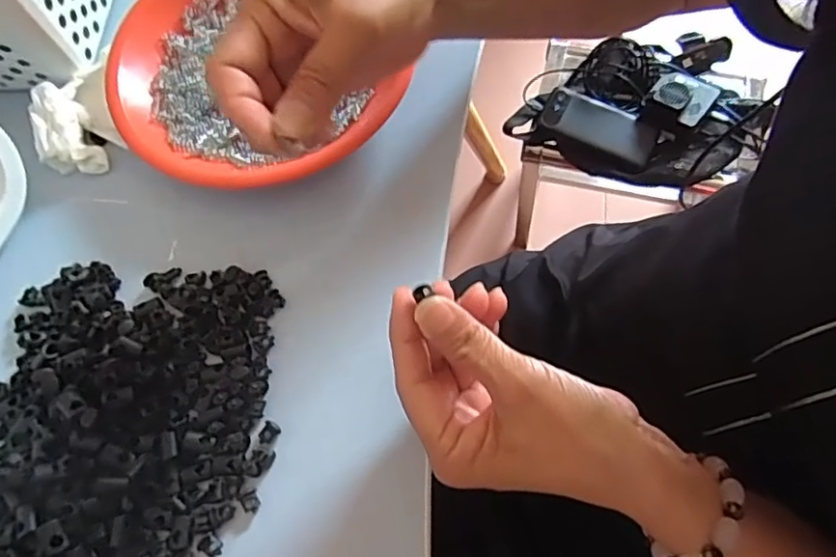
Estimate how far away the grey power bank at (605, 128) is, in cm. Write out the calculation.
Edge pixels: (544, 106), (652, 150)
True size ≈ 16.0 cm
Size in pixels = √((652 - 544)² + (150 - 106)²) = 117 px
Focal length ≈ 590 px
Depth = focal length · true size / size in pixels = 590 · 16.0 / 117 = 80.7 cm
